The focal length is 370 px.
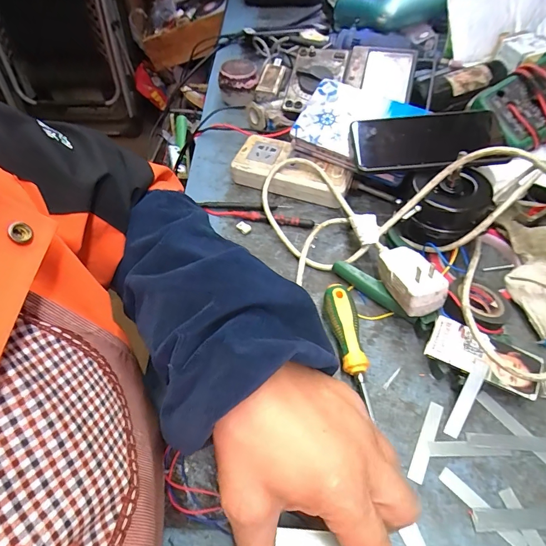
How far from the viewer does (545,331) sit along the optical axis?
33.9cm

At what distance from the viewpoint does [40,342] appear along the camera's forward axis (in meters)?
0.198

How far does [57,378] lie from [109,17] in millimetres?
1852

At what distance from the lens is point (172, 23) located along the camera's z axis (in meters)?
1.130

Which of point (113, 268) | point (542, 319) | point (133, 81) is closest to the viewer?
point (113, 268)

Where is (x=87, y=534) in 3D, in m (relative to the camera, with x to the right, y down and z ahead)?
(-0.092, 0.129, 0.183)

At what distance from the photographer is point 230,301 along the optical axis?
0.232 meters

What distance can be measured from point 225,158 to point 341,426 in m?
0.418

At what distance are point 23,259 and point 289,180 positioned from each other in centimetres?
32.8

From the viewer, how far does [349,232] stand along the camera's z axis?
0.438 meters

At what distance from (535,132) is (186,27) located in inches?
41.15

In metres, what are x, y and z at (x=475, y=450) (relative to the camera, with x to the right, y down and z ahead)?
(0.164, 0.144, 0.300)

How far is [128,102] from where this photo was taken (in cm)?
178.2

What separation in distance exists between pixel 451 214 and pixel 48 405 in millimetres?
362

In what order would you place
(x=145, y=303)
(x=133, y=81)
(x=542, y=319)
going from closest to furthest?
(x=145, y=303)
(x=542, y=319)
(x=133, y=81)

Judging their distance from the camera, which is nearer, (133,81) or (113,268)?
(113,268)

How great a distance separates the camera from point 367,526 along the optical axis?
0.624 feet

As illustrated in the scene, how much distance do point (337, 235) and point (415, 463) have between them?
246 millimetres

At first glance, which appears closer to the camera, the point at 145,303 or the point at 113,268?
the point at 145,303

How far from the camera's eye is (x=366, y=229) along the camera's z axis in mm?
391

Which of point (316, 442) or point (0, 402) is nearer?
point (0, 402)

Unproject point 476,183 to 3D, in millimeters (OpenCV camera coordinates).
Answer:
(211, -93, 385)

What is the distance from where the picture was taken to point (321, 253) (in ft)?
1.400
